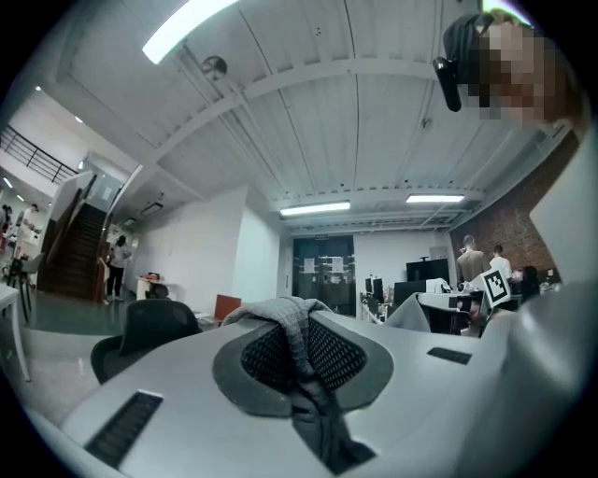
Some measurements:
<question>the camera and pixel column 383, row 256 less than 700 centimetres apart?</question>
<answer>Yes.</answer>
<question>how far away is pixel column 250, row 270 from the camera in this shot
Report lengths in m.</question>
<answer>2.272 metres.</answer>
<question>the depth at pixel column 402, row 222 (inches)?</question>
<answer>135.3 inches.</answer>
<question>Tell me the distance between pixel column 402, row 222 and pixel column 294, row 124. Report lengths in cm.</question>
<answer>372.3 centimetres.</answer>
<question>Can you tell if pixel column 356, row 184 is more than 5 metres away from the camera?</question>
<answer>No.</answer>
